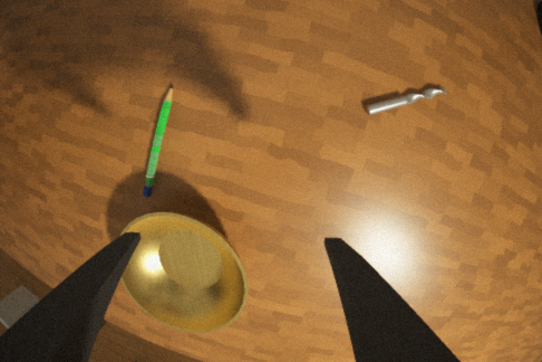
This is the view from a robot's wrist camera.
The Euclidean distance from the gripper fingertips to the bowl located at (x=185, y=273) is 13.9 centimeters.
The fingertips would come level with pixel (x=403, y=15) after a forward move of 10.6 centimeters.
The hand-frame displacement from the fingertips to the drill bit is 13.0 centimeters right, 6.5 centimeters up and 8.4 centimeters forward.
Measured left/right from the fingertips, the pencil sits 7.0 centimeters left.
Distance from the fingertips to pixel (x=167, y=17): 19.7 centimeters.
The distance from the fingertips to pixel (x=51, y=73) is 28.1 centimeters.
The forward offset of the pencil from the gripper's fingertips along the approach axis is 9.9 centimeters.
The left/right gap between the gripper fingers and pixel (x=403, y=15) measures 14.0 centimeters right.
